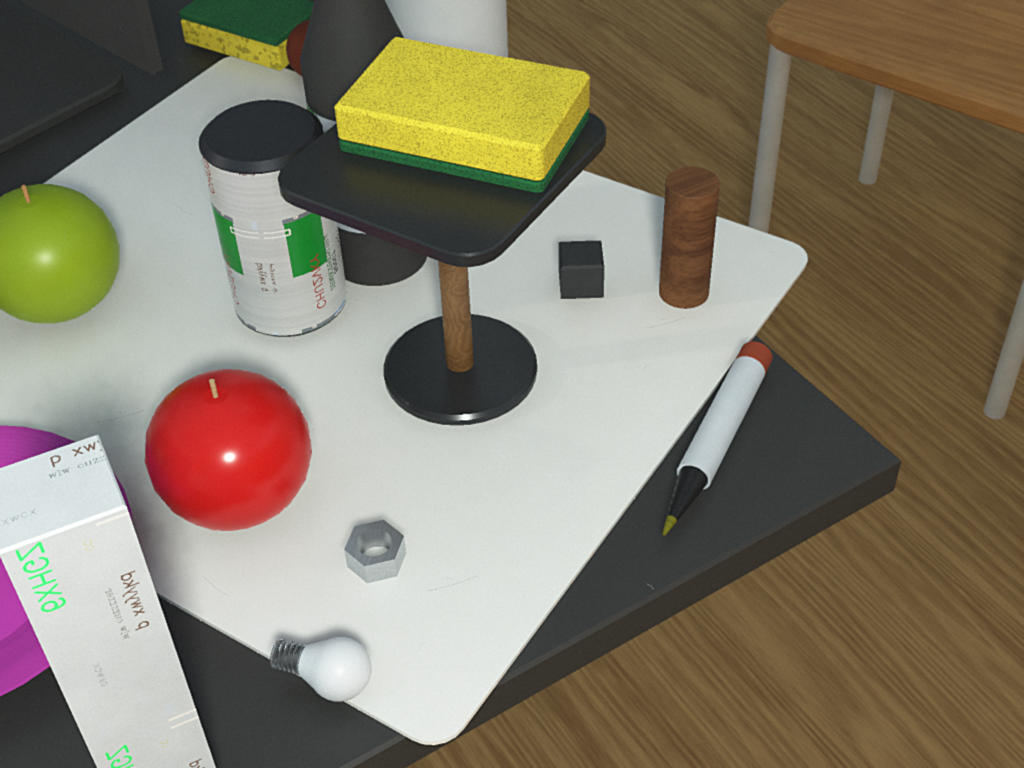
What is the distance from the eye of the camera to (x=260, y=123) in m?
0.728

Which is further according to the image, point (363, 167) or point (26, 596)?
point (363, 167)

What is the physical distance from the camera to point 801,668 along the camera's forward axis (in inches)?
61.70

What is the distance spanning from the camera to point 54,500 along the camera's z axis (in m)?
0.454

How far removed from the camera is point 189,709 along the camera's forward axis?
535 millimetres

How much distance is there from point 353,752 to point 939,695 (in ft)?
3.622

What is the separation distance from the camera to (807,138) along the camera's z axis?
2.319m

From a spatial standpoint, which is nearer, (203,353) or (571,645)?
(571,645)

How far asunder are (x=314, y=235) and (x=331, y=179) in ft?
0.341

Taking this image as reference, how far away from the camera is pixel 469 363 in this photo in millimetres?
751

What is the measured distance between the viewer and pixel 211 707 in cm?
61.6

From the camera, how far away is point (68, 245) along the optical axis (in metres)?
0.756

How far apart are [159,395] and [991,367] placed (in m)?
1.442

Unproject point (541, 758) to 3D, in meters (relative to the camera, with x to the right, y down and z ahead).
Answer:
(0.032, 0.409, 1.494)

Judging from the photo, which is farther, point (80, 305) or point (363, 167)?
point (80, 305)

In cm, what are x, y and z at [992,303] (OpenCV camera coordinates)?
(70.4, -11.8, 200.7)

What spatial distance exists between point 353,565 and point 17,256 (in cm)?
26.5
